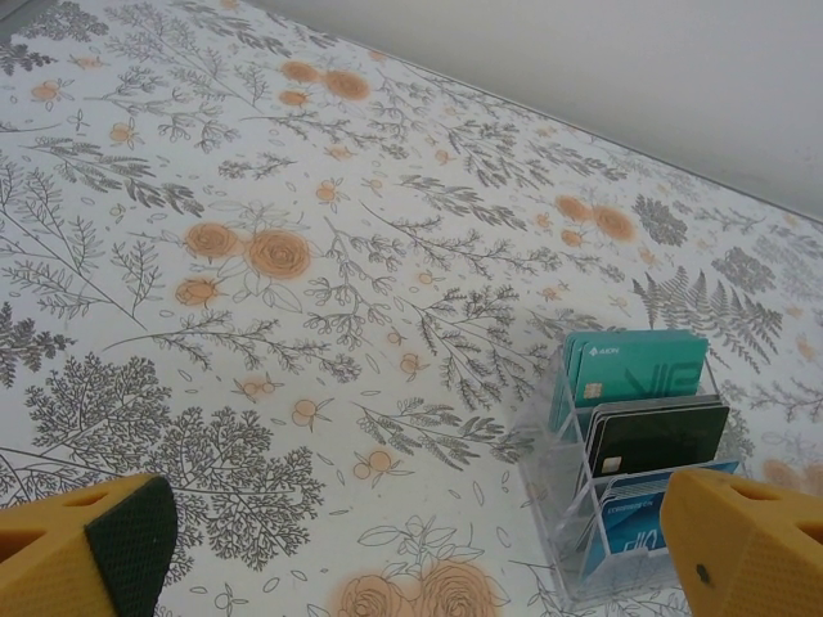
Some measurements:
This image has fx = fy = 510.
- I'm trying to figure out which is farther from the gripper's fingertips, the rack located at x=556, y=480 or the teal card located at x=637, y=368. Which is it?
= teal card
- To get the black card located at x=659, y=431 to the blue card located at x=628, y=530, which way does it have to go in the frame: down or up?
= down
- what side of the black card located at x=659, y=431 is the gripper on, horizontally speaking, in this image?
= left
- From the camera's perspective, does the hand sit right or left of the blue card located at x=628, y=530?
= left
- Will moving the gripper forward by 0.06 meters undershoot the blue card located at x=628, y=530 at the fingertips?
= yep
